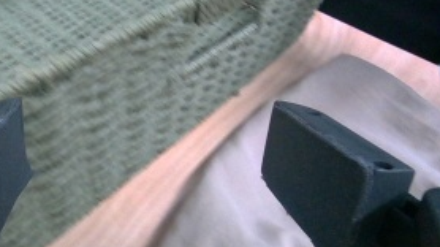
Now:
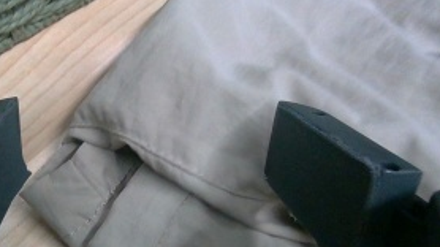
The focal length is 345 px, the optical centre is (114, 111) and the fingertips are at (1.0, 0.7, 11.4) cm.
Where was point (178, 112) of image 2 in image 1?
out of view
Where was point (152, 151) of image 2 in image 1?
out of view
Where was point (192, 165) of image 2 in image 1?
out of view
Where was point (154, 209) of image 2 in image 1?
out of view
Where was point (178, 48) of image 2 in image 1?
[217, 215]
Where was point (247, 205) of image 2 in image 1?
out of view
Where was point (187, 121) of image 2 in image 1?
out of view
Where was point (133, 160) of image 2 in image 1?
out of view
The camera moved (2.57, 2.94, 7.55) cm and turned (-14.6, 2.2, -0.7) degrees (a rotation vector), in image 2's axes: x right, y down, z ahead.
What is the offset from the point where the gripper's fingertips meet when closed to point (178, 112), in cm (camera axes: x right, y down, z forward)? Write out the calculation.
Same point in image 1: out of view, so can't triangulate
Depth: about 10.7 cm
Right of the camera = (x - centre x) * depth / focal length = (178 - 114) * 10.7 / 345 = 2.0 cm
Down from the camera = (y - centre y) * depth / focal length = (112 - 111) * 10.7 / 345 = 0.0 cm
From the fingertips = (right, down, depth) - fingertips = (2.0, 0.0, 10.7) - (1.0, 0.7, 11.4) = (1.0, -0.7, -0.7) cm
Between the fingers? yes
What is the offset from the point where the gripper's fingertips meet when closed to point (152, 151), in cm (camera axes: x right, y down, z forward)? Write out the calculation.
Same point in image 1: out of view, so can't triangulate
Depth: about 10.3 cm
Right of the camera = (x - centre x) * depth / focal length = (152 - 114) * 10.3 / 345 = 1.1 cm
Down from the camera = (y - centre y) * depth / focal length = (151 - 111) * 10.3 / 345 = 1.2 cm
From the fingertips = (right, down, depth) - fingertips = (1.1, 1.2, 10.3) - (1.0, 0.7, 11.4) = (0.1, 0.5, -1.1) cm
Between the fingers? yes
